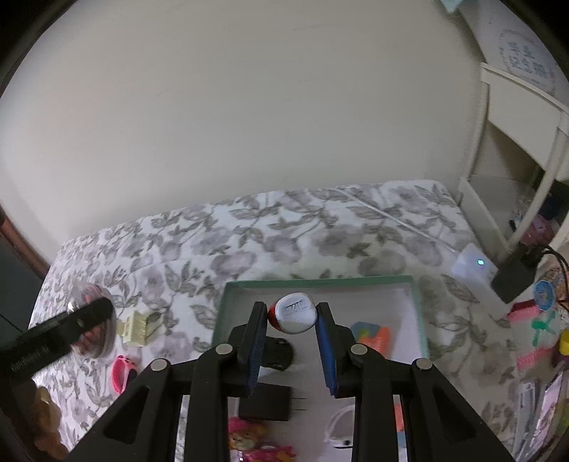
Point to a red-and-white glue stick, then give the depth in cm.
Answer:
(293, 313), 11.2 cm

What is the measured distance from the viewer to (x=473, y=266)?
21.4 cm

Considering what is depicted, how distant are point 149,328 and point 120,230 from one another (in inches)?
13.35

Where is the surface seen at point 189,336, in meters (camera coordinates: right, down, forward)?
(-0.134, 0.116, 0.258)

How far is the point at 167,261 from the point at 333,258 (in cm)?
28.2

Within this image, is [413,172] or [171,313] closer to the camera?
[171,313]

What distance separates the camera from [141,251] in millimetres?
383

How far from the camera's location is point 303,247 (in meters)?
0.316

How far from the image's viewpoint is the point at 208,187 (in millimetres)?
417

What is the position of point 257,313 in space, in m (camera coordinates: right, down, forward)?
(-0.015, 0.031, 0.105)

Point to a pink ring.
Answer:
(123, 373)

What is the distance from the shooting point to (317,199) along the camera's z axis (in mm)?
375

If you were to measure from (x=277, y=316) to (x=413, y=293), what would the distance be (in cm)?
18.6

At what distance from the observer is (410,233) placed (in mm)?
298

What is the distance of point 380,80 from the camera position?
0.252 m

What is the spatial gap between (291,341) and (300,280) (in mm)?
72

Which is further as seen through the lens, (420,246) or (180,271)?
(180,271)

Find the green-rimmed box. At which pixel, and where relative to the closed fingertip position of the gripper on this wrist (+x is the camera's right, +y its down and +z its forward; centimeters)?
(320, 283), offset (3.6, 0.2, 12.3)

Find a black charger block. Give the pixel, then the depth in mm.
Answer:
[265,402], 172 mm

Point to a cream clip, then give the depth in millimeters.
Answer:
(137,329), 254 millimeters

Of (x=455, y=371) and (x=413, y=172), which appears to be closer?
(x=455, y=371)

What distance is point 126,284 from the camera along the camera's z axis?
1.070ft
